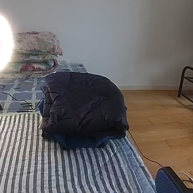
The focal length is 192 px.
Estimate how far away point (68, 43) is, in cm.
182.5
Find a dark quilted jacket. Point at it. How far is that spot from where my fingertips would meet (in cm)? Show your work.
Where the fingertips would meet: pixel (76, 161), depth ≈ 12.9 cm
Dark quilted jacket: pixel (83, 104), depth ≈ 65.6 cm
Forward = object depth - fingertip depth = 65.6 - 12.9 = 52.7 cm
Right of the fingertips ≈ 3.0 cm
Down from the fingertips ≈ -5.0 cm
Total distance = √(forward² + right² + down²) = √(52.7² + 3.0² + (-5.0)²) = 53.0 cm
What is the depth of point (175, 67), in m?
2.10
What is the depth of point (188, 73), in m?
2.03
